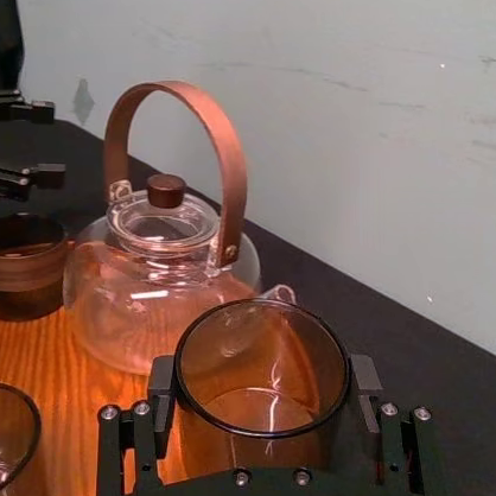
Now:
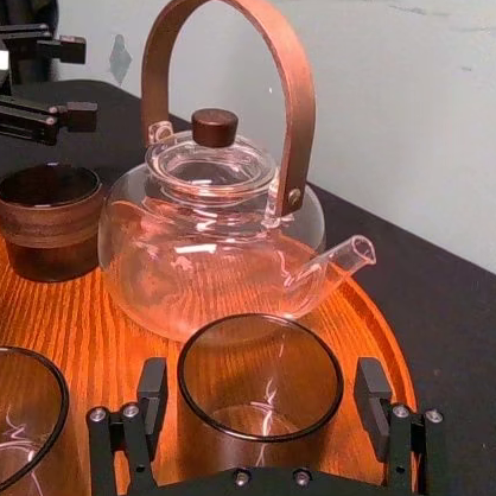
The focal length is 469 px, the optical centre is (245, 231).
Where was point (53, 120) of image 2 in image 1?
[26, 181]
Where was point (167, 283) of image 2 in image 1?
[124, 323]
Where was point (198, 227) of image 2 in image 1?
[151, 276]
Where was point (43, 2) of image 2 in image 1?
[9, 45]
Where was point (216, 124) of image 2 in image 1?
[167, 189]
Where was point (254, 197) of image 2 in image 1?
[199, 250]
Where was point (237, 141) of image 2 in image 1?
[185, 200]
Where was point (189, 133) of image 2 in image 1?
[145, 192]
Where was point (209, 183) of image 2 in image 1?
[161, 239]
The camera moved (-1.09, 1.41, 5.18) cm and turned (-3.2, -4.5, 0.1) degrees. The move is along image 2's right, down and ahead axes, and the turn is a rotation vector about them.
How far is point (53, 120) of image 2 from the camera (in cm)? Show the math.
In image 1: (26, 181)
Lens distortion: small
Corrected for the turn = (26, 181) rotated by (3.2, 4.5, -0.1) degrees = (68, 157)
Parallax in y = 157 − 120 = 37 px
Pixels from centre = 157 − 231 = -74 px
Depth = (focal length × move down − pixels from centre × move ahead) / parallax = (469 × 1.41 − (-74) × 5.18) / 37 = (661.29 − (-383.32)) / 37 = 1044.61 / 37 = 28.2 cm
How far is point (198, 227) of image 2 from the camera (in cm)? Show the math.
In image 1: (151, 276)
Lens distortion: small
Corrected for the turn = (151, 276) rotated by (3.2, 4.5, -0.1) degrees = (189, 249)
Parallax in y = 249 − 227 = 22 px
Pixels from centre = 249 − 231 = 18 px
Depth = (focal length × move down − pixels from centre × move ahead) / parallax = (469 × 1.41 − 18 × 5.18) / 22 = (661.29 − 93.24) / 22 = 568.05 / 22 = 25.8 cm
